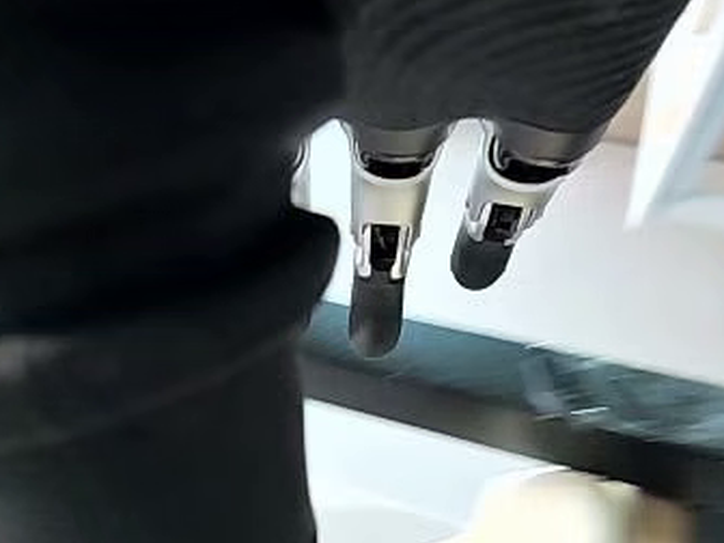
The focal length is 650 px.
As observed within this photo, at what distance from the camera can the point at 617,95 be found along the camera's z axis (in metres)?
0.09

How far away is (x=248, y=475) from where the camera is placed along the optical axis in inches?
2.27

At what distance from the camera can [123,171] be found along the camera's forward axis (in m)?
0.04

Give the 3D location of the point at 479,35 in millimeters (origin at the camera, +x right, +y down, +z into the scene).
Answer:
(12, -24, 72)

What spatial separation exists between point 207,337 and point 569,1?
0.05m

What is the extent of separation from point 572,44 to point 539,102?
0.01m

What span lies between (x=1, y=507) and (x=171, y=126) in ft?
0.11

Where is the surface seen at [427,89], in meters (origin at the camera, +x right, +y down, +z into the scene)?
(0.008, -0.021, 0.082)

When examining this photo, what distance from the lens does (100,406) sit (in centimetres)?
4.7

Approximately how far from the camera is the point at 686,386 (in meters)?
0.20

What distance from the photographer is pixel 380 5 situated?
6.6 centimetres

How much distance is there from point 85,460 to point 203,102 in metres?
0.03

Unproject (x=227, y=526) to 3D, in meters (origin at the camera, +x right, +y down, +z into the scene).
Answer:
(-0.012, 0.024, 0.056)

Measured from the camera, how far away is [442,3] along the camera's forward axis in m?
0.07

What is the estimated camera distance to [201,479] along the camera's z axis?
54 mm

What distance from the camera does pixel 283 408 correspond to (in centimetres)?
6.1

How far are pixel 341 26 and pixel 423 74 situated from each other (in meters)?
0.03

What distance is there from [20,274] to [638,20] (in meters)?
0.07
